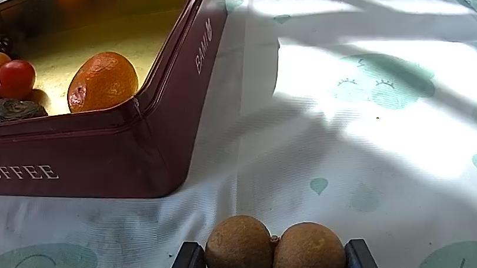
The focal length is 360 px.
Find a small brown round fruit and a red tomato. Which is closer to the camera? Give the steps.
Small brown round fruit: pixel (310, 254), depth ≈ 10.4 cm
Red tomato: pixel (16, 76), depth ≈ 20.0 cm
Depths: 10.4 < 20.0
Closer to the camera: small brown round fruit
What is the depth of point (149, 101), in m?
0.124
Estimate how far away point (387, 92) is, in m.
0.180
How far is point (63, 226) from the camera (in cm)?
14.6
